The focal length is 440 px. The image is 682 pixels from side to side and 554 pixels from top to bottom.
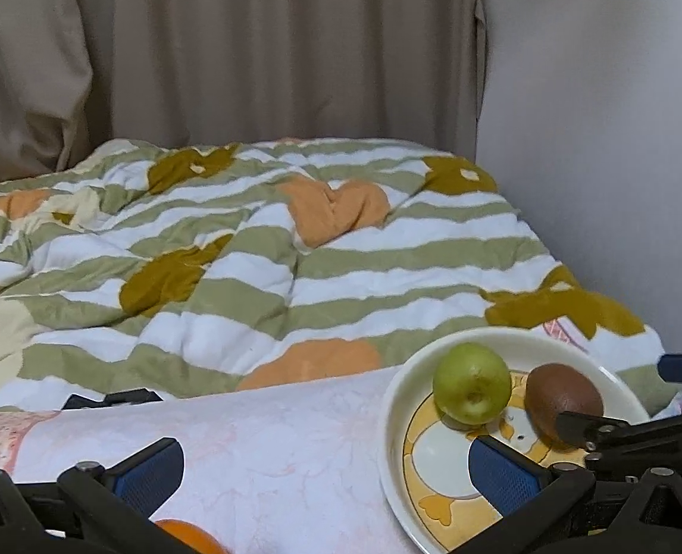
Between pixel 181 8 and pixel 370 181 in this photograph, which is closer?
pixel 370 181

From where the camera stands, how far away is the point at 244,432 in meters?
0.275

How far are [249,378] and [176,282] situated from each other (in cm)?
21.7

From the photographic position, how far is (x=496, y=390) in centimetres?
25.6

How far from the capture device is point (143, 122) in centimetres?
117.7

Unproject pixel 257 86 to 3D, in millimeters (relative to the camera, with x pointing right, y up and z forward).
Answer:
(-236, 567, 1214)

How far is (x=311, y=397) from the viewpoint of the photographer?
0.315 m

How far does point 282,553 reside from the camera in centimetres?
21.0

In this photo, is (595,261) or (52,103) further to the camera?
(52,103)

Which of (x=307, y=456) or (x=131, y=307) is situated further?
(x=131, y=307)

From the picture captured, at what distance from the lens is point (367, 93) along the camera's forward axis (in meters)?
1.296

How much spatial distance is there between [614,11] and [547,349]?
2.568 ft

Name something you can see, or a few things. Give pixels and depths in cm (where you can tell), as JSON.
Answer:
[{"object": "striped floral quilt", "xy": [219, 283], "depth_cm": 61.0}, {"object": "orange fruit", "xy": [191, 539]}, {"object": "plate", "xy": [394, 448], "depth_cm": 24.7}, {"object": "pink-white cloth", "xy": [278, 448], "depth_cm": 26.6}]

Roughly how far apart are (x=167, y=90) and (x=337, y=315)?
942 millimetres

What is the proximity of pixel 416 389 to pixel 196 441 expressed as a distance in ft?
0.491

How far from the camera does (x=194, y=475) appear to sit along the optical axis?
0.246 metres

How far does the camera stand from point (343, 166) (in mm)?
1047

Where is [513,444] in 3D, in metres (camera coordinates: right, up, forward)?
(0.116, -0.108, 0.266)
